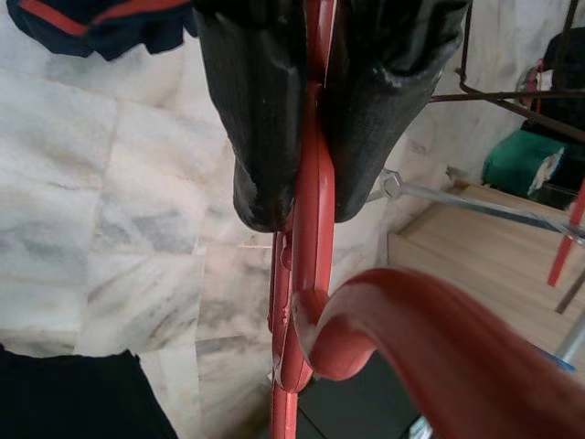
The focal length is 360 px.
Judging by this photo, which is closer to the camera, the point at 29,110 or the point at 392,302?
the point at 392,302

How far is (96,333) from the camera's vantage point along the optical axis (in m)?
0.922

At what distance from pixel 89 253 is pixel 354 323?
912 mm

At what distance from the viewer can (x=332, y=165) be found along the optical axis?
0.072 metres

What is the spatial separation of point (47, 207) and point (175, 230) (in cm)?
28.8

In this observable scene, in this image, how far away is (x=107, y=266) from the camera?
875 millimetres

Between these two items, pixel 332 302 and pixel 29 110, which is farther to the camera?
pixel 29 110

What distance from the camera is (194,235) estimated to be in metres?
0.991

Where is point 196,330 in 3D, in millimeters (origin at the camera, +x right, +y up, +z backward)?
(-302, -329, -1133)

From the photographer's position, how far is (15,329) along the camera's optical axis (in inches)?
31.69

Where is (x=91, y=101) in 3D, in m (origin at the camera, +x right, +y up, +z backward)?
(-0.402, 0.250, -0.719)

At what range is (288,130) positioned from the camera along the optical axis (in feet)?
0.208

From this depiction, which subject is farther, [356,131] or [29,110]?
[29,110]

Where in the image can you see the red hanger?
(311, 209)

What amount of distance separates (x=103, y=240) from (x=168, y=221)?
15.7 cm

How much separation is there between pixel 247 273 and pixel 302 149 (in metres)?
1.123

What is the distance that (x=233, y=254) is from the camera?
1.103 meters

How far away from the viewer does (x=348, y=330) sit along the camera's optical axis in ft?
0.221
